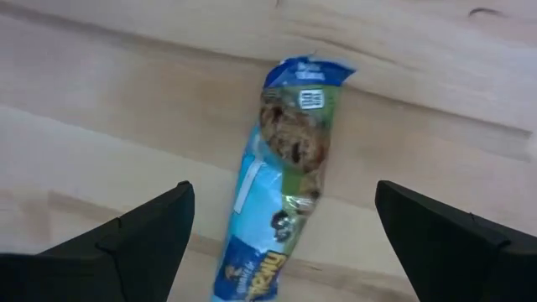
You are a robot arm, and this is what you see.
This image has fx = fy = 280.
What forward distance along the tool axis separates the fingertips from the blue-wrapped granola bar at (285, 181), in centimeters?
~1.0 centimeters
